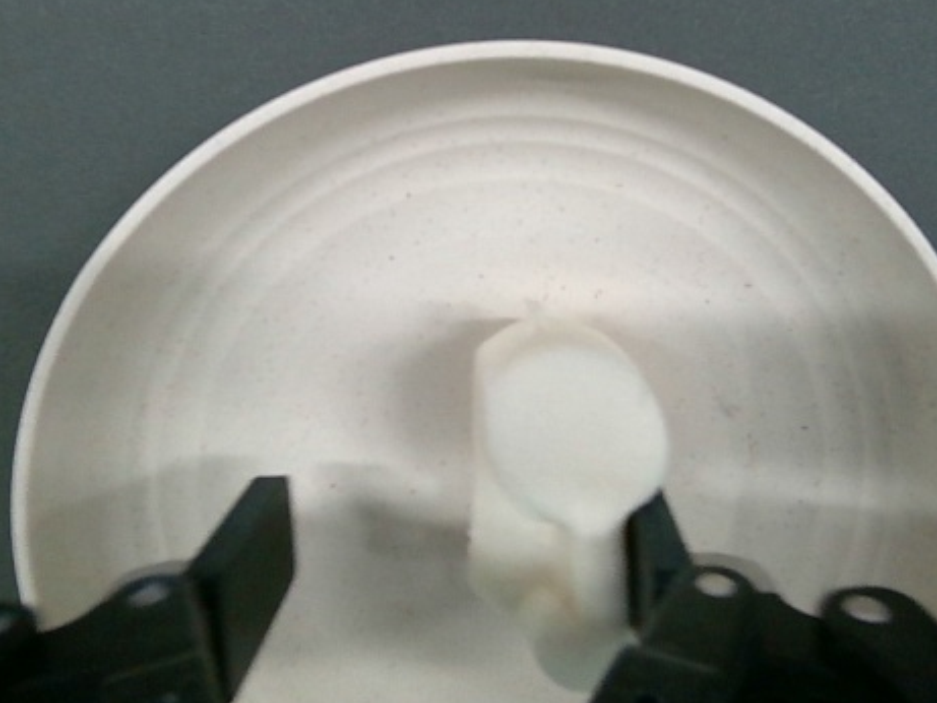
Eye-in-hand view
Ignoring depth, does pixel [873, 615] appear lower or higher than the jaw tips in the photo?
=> Lower
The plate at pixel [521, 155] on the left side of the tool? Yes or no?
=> No
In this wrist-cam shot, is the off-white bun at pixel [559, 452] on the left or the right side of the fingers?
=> right
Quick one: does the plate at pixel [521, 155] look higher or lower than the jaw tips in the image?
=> Higher
